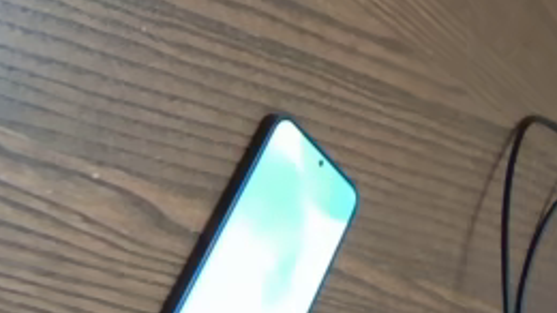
(1) At what distance from the camera does the spot at 339,61 appear? No need to be exact.
Solution: ~14 inches
(2) At what distance from the camera does the spot at 382,20 appear? No need to be exact.
Solution: ~15 inches
(3) At what distance from the camera does the spot at 140,170 appear? No need to be exact.
Solution: ~11 inches
(4) At what distance from the camera does the spot at 172,174 appear? No need to be exact.
Solution: ~11 inches
(5) At what distance from the camera does the spot at 131,198 appear? No need to be exact.
Solution: ~10 inches
(6) At what distance from the camera does the spot at 378,273 appear? No need to be exact.
Solution: ~16 inches
(7) Report the point-to-point distance between the spot at 397,142 and the spot at 172,174. No need to be exact.
Solution: ~6 inches
(8) Find the distance between the spot at 140,170 and the spot at 339,61. No need to be exact.
Solution: ~5 inches
